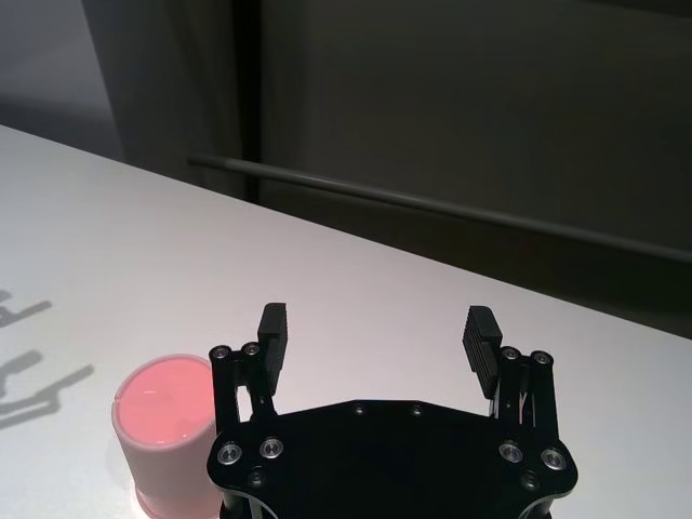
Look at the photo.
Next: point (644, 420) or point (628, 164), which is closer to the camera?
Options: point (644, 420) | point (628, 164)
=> point (644, 420)
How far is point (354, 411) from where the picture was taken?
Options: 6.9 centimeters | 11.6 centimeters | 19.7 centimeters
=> 11.6 centimeters
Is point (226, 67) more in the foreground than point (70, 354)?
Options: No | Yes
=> No
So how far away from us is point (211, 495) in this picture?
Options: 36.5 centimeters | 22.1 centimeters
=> 22.1 centimeters
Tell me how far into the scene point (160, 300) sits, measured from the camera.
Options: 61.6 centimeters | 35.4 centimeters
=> 35.4 centimeters
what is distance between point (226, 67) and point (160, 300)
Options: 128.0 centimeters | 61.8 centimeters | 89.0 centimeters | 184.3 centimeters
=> 61.8 centimeters
